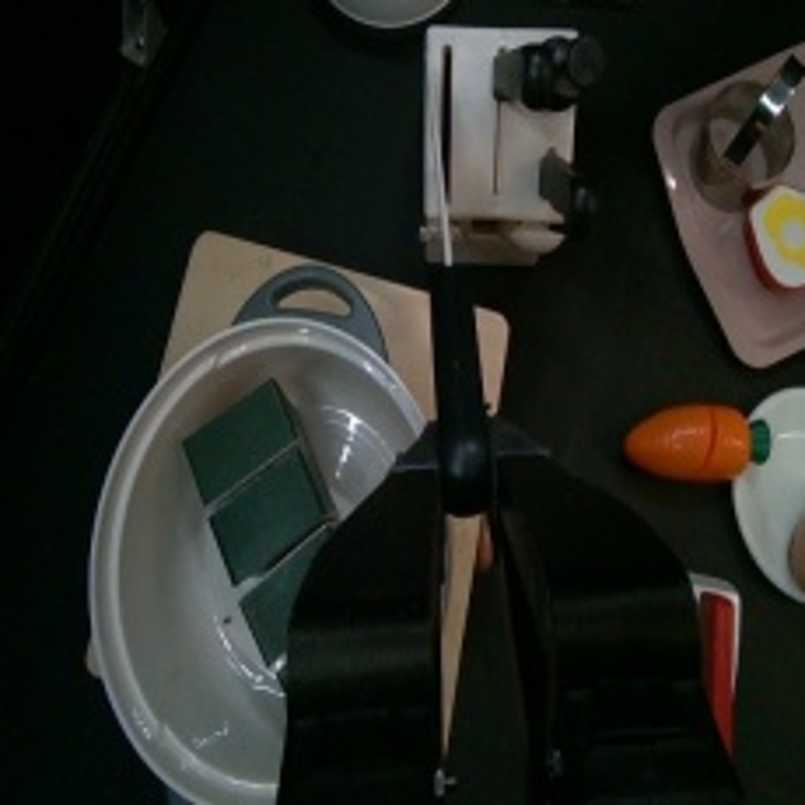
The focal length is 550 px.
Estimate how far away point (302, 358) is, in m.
0.197
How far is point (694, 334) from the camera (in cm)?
34.7
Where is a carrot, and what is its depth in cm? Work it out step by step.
Location: (691, 442)
Opposite edges: (624, 442), (768, 442)
Size in pixels = 768 - 624 = 144 px
Actual size: about 8.0 cm
Depth = focal length * actual size / size in pixels = 550 * 8.0 / 144 = 30.6 cm
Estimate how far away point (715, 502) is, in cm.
33.1
